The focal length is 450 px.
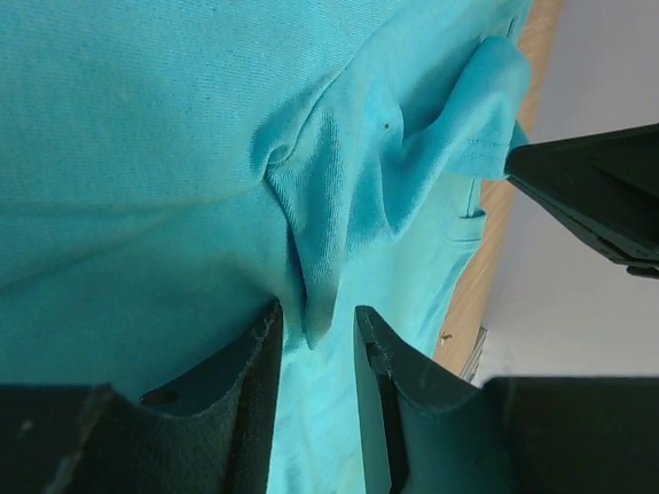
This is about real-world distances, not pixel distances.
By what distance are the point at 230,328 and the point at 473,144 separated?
131mm

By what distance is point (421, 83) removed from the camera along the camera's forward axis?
17.4cm

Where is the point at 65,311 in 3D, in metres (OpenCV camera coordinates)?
(-0.049, 0.012, 0.083)

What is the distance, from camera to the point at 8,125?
0.065 metres

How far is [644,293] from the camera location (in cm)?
48.9

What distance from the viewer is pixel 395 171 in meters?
0.166

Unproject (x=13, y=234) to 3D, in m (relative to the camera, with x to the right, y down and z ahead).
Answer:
(-0.050, -0.002, 0.071)

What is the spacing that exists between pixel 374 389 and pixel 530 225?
484 mm

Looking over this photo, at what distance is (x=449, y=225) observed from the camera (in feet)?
0.932

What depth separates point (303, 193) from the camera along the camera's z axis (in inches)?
5.10

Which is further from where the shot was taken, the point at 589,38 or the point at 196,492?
the point at 589,38

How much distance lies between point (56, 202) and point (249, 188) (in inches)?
1.87

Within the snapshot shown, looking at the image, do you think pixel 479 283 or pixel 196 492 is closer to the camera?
pixel 196 492

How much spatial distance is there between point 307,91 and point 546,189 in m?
0.140

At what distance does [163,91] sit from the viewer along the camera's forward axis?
3.34 inches

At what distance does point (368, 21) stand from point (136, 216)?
85 millimetres

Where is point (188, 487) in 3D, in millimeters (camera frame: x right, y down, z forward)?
(-17, 29, 54)

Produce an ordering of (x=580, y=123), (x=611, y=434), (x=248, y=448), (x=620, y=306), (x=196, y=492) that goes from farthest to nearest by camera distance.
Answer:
1. (x=620, y=306)
2. (x=580, y=123)
3. (x=248, y=448)
4. (x=196, y=492)
5. (x=611, y=434)

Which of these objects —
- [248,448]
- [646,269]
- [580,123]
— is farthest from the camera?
[580,123]

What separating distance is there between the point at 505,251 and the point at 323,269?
0.465 m

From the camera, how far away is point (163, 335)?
10.6 cm

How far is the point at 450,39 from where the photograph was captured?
0.182 meters
